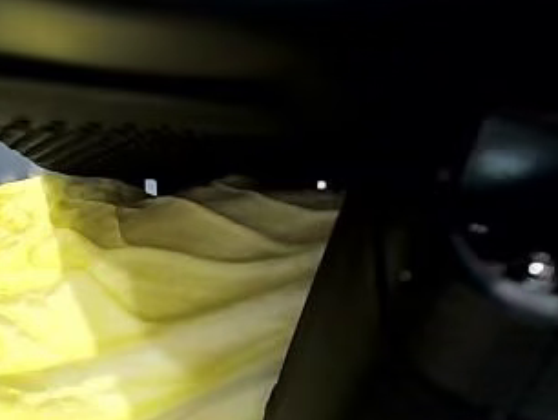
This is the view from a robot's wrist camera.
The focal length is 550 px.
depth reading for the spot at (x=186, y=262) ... 8 cm
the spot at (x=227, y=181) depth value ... 8 cm
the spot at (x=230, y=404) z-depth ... 8 cm
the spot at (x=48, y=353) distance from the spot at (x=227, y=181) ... 4 cm
